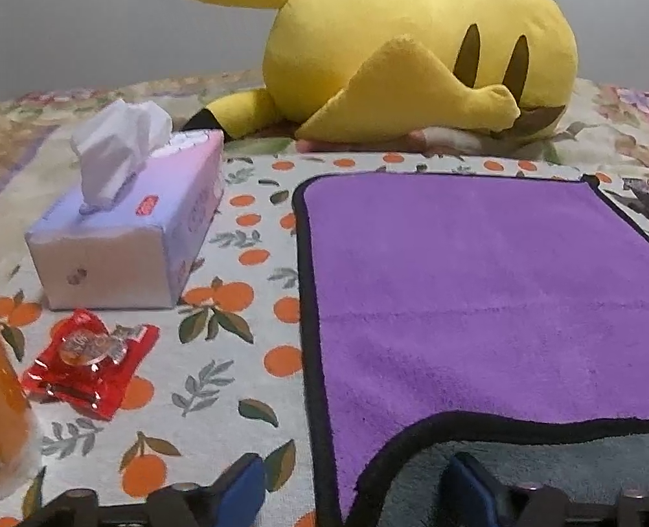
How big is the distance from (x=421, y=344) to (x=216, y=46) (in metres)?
1.484

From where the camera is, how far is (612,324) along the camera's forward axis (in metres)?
0.255

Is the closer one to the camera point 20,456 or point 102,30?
point 20,456

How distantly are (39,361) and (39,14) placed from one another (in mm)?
1639

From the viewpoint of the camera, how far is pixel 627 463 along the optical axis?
15.6cm

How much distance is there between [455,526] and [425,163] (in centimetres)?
36.8

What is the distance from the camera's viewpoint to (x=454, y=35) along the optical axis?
19.41 inches

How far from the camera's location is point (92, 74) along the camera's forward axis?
4.718 feet

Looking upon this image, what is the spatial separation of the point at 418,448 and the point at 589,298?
7.84 inches

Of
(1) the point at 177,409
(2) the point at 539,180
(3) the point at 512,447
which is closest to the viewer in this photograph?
(3) the point at 512,447

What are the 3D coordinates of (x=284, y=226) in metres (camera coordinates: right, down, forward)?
(-0.029, -0.027, 0.347)

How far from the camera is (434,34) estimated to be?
489mm

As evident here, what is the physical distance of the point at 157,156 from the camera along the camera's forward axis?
1.015 ft

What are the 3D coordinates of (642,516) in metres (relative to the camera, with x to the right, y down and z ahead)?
(0.064, 0.048, 0.071)

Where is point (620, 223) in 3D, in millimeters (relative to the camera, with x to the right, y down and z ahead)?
(257, -46, 368)

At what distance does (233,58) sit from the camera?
58.08 inches

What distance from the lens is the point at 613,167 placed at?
54.6 cm

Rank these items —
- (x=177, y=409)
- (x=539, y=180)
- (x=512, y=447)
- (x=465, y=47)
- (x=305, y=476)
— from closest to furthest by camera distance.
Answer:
(x=512, y=447) < (x=305, y=476) < (x=177, y=409) < (x=539, y=180) < (x=465, y=47)

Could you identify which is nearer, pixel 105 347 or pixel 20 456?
pixel 20 456

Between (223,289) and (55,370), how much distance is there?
109mm

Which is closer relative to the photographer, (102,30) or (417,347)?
(417,347)

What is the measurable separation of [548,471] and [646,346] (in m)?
0.146

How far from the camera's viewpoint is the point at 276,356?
0.777 feet
